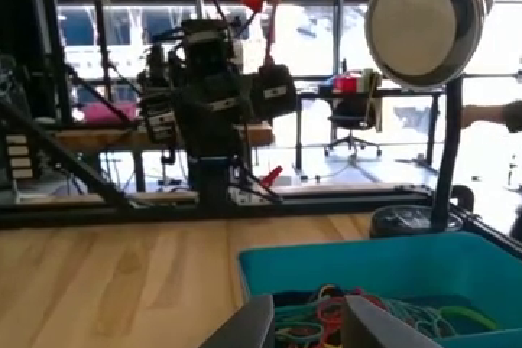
left/right distance from the fingertips to the teal-blue bin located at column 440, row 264
(in cm) No need to be exact. right: 17
How far past the fingertips, in the pointing direction, is the teal-blue bin, in cm? No need to be exact. 37
